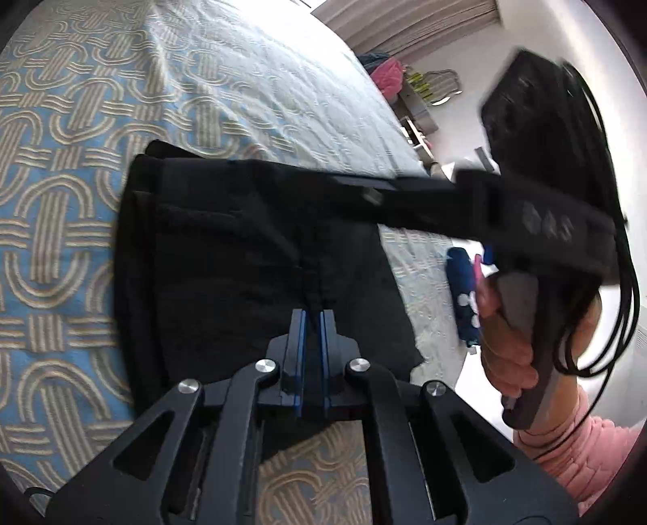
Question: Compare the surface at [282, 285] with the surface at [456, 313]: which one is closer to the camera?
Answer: The surface at [282, 285] is nearer.

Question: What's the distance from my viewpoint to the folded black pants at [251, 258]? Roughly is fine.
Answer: About 18 cm from the camera.

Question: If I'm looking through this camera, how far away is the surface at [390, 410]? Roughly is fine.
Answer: Looks like 6 cm.

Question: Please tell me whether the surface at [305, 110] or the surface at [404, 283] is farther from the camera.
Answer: The surface at [404, 283], it's more distant.

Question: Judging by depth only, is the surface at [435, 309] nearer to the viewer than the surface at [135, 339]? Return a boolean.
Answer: False

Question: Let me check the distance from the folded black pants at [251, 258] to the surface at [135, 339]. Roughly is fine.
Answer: I get 10 cm.

